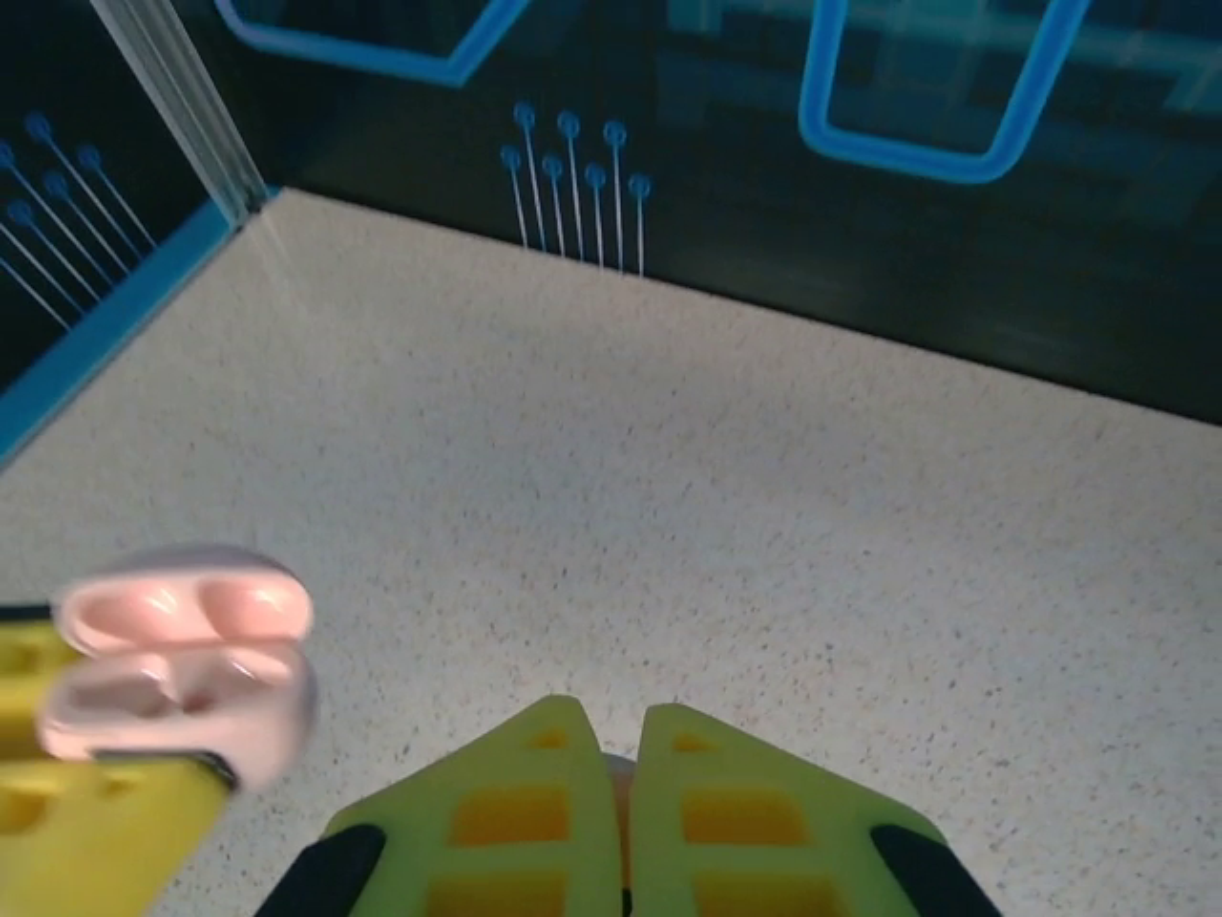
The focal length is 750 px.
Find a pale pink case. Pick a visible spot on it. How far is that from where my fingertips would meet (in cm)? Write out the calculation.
Where the fingertips would meet: at (624, 744), depth ~ 9.3 cm
Pale pink case: at (197, 669), depth ~ 15.0 cm
Ahead = object depth - fingertip depth = 15.0 - 9.3 = 5.7 cm
Right of the fingertips ~ -8.6 cm
Down from the fingertips ~ 0.7 cm
Total distance = sqrt(ahead**2 + right**2 + down**2) = sqrt(5.7**2 + (-8.6)**2 + 0.7**2) = 10.3 cm
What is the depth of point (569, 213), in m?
0.613
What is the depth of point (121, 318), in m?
0.655
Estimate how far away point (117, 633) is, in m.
0.153
